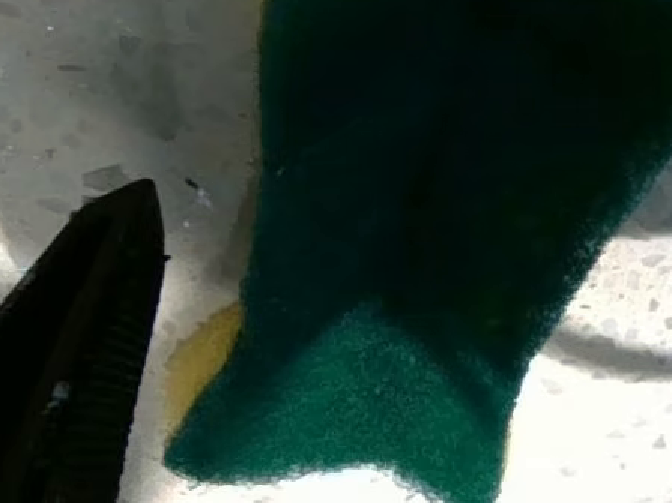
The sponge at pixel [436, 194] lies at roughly 12.2 centimetres from the camera.
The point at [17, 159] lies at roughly 13.8 centimetres from the camera.
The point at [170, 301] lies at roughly 15.4 centimetres from the camera.
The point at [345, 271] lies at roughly 12.8 centimetres from the camera.
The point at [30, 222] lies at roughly 14.5 centimetres from the camera.
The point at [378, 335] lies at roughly 13.3 centimetres from the camera.
